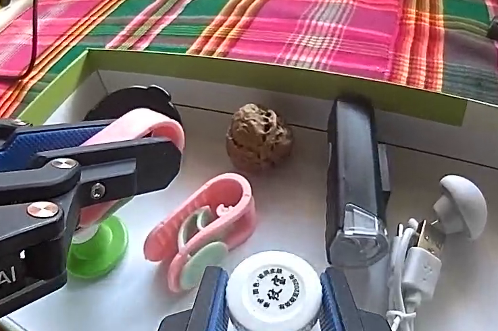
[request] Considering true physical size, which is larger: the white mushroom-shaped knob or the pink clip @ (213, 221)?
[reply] the pink clip
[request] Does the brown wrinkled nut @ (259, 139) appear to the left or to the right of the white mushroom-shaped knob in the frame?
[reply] left
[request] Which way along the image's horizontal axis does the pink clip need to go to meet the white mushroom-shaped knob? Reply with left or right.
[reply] right
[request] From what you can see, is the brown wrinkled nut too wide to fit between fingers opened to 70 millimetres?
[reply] no
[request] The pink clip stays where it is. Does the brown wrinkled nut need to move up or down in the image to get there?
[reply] down
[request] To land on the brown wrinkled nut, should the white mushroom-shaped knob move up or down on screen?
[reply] up
